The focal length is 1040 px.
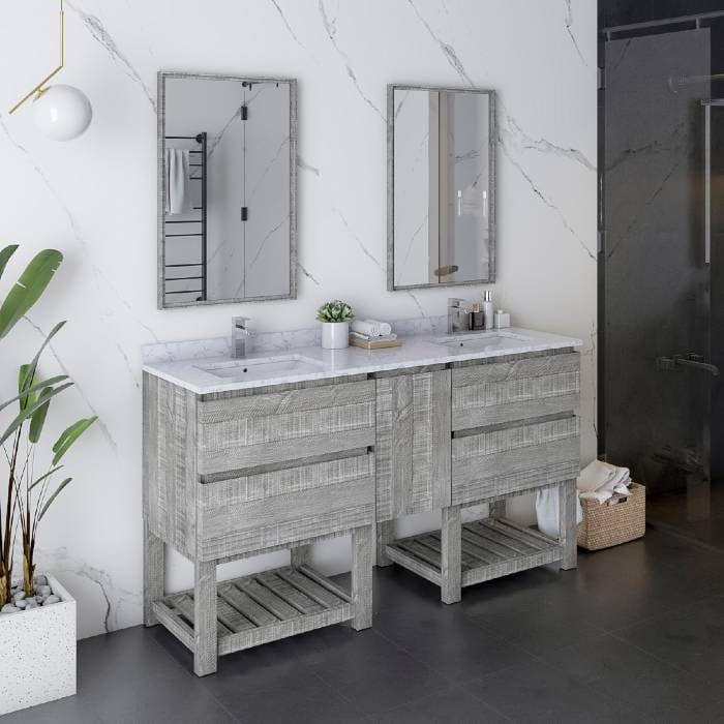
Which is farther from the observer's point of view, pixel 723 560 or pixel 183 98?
pixel 723 560

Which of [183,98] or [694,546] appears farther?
[694,546]

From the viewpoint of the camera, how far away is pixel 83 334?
3.30 meters

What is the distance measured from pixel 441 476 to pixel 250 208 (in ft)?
3.69

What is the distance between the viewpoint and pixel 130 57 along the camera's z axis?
3.27 m

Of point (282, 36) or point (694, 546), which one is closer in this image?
point (282, 36)

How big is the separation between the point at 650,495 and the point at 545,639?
1.31 meters

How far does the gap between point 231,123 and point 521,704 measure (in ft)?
6.69

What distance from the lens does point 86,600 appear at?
3.41m

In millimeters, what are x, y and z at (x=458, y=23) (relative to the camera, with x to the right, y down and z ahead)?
(371, -1298, 3979)

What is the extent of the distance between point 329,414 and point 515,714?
1042mm

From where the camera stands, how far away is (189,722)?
2.87 metres

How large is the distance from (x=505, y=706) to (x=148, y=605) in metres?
1.26

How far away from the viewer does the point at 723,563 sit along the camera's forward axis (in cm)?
404

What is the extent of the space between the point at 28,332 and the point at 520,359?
5.51ft

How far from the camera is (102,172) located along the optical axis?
3.27 metres

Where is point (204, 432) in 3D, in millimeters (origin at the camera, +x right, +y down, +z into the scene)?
(-461, 207, 3035)

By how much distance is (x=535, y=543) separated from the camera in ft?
13.2

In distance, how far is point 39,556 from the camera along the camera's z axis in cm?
329

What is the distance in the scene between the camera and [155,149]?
11.0ft

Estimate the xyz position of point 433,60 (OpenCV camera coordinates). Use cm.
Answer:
(27, -114, 393)
